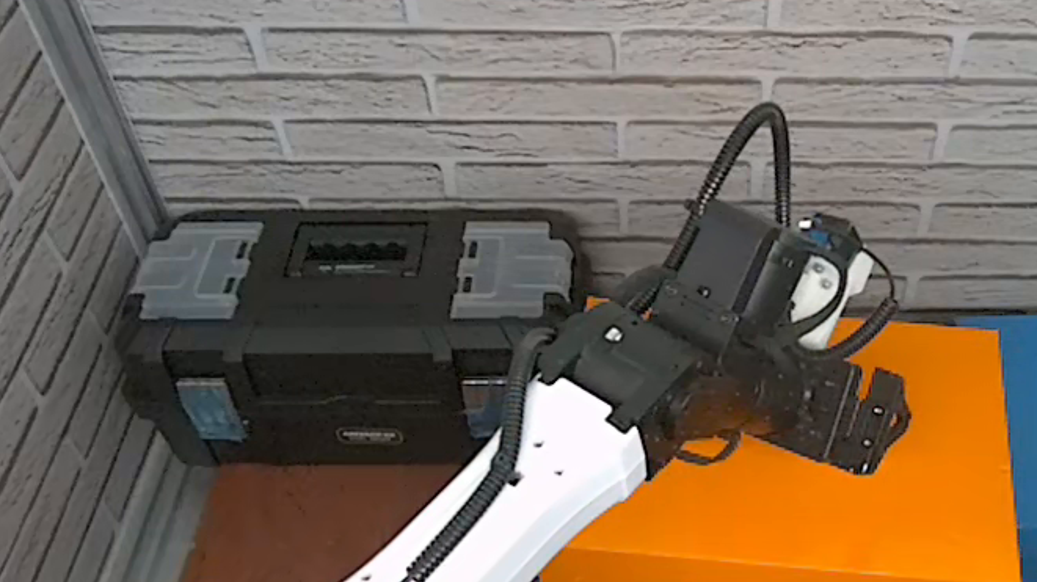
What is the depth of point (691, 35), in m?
1.002
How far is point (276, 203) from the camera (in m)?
1.128
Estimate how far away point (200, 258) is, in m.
1.041
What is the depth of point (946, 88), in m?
1.041
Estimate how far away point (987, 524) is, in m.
0.787
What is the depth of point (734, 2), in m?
0.975
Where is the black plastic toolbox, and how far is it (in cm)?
(243, 336), 99.0 cm
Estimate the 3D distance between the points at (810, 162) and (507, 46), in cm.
30.6
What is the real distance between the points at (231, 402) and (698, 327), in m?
0.583
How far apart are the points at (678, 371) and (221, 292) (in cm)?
62.4
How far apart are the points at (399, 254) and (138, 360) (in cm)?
24.3
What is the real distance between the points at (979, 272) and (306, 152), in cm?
69.4
